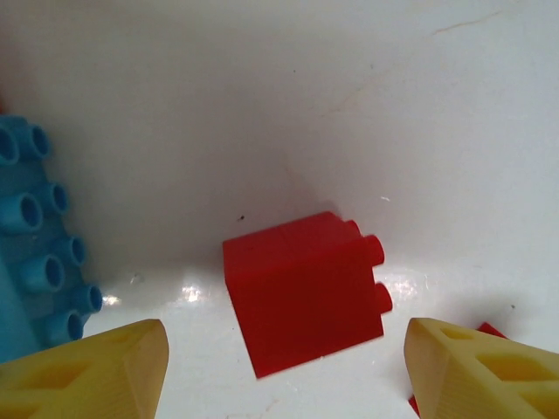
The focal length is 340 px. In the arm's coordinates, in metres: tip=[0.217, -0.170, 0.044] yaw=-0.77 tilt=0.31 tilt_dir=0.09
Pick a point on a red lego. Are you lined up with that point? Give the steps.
Red lego: at (307, 298)
Going straight down, the gripper lands at: (285, 336)
Gap right in the image ≈ 0.006 m
Gap up in the image ≈ 0.011 m
Image right, in the arm's axes = (cos(yaw), sin(yaw)) = (cos(-0.77), sin(-0.77)) = (0.718, -0.696)
Image up, in the arm's axes = (-sin(yaw), cos(yaw)) = (0.696, 0.718)
Move = gap right × image right + gap up × image up = 0.006 × (0.718, -0.696) + 0.011 × (0.696, 0.718) = (0.012, 0.004) m
New position = tip + move = (0.217, -0.170) + (0.012, 0.004) = (0.229, -0.166) m
Distance to move = √(0.012² + 0.004²) = 0.013 m
Lined up (within 0.02 m)? 0.013 < 0.02, so yes
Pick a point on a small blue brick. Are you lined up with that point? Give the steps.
Small blue brick: at (47, 303)
Going straight down, the gripper lands at: (285, 336)
Gap right in the image ≈ -0.061 m
Gap up in the image ≈ 0.012 m
Image right, in the arm's axes = (cos(yaw), sin(yaw)) = (cos(-0.77), sin(-0.77)) = (0.718, -0.696)
Image up, in the arm's axes = (-sin(yaw), cos(yaw)) = (0.696, 0.718)
Move = gap right × image right + gap up × image up = -0.061 × (0.718, -0.696) + 0.012 × (0.696, 0.718) = (-0.035, 0.051) m
New position = tip + move = (0.217, -0.170) + (-0.035, 0.051) = (0.182, -0.119) m
Distance to move = √((-0.035)² + 0.051²) = 0.062 m
Lined up (within 0.02 m)? 0.062 ≥ 0.02, so no
